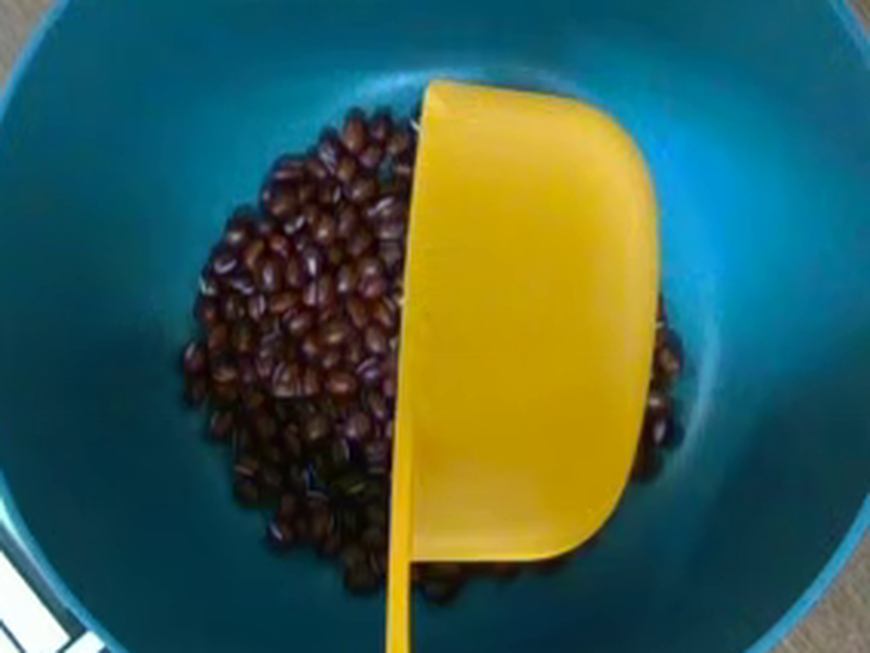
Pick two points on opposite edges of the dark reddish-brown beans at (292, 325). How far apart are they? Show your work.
Actual size ≈ 9.3 cm
Opposite edges: (276, 550), (305, 153)
Size in the image = √((305 − 276)² + (550 − 153)²) = 398 px
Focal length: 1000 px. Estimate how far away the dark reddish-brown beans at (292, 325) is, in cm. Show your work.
Distance = focal length × actual size / size in the image = 1000 × 9.3 / 398 = 23.4 cm
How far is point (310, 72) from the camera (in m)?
0.224
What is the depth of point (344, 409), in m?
0.230
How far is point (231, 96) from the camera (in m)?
0.217
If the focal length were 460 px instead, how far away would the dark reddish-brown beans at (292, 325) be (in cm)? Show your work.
Distance = focal length × actual size / size in the image = 460 × 9.3 / 398 = 10.7 cm
